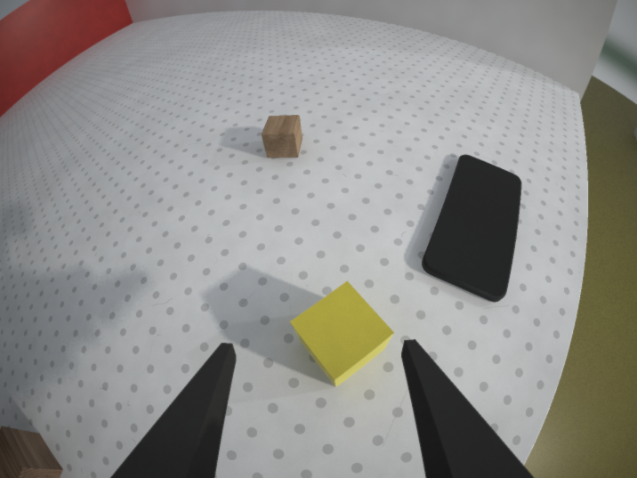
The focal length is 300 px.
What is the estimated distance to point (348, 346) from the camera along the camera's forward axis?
14.5cm

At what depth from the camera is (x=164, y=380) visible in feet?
0.57

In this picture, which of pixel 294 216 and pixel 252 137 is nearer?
pixel 294 216

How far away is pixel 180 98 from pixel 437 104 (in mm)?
376

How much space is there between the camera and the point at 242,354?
0.602ft

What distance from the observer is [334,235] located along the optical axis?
0.23 m

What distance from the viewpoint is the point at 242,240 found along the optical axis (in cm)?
23.5

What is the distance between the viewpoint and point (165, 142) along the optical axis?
0.33 m

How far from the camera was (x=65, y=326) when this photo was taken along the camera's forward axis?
0.20 meters

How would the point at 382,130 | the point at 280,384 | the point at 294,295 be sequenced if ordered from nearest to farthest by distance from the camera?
the point at 280,384, the point at 294,295, the point at 382,130

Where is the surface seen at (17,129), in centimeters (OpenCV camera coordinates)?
(-93.0, -33.8, 53.7)

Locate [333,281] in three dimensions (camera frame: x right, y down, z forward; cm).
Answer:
(1.0, 3.0, 21.0)

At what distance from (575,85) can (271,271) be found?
64.8cm

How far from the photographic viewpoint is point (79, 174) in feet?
1.05

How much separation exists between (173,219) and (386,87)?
1.017 ft

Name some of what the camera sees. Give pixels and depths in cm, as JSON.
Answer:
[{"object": "cube", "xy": [282, 136], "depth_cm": 26.4}, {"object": "phone", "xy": [476, 230], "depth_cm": 21.5}, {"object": "block", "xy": [342, 333], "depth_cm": 14.9}]

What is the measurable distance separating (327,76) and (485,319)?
0.37m

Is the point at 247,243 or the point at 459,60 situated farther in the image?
the point at 459,60
